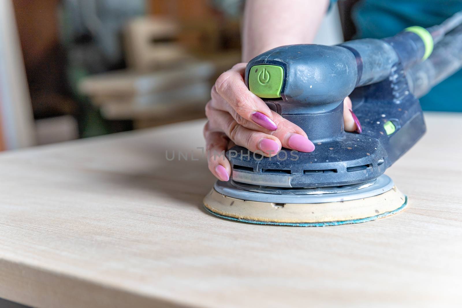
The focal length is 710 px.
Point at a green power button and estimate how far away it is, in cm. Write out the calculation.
Pixel: (266, 80)
Edges: (248, 74), (281, 86)
Apparent size = sqrt((281 - 248)^2 + (86 - 74)^2) = 35 px
True size: about 2.7 cm
Distance = focal length * true size / apparent size = 710 * 2.7 / 35 = 54.8 cm
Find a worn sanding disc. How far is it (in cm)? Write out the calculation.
Pixel: (306, 210)
Edges: (208, 210), (404, 207)
Apparent size = sqrt((404 - 208)^2 + (210 - 207)^2) = 196 px
True size: about 15.0 cm
Distance = focal length * true size / apparent size = 710 * 15.0 / 196 = 54.3 cm
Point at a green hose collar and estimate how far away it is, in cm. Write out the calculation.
Pixel: (424, 39)
Edges: (415, 26), (431, 53)
Apparent size = sqrt((431 - 415)^2 + (53 - 26)^2) = 31 px
True size: about 3.1 cm
Distance = focal length * true size / apparent size = 710 * 3.1 / 31 = 71.0 cm
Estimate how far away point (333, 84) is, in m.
0.542
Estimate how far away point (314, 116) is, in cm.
56.1
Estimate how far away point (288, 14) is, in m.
0.711
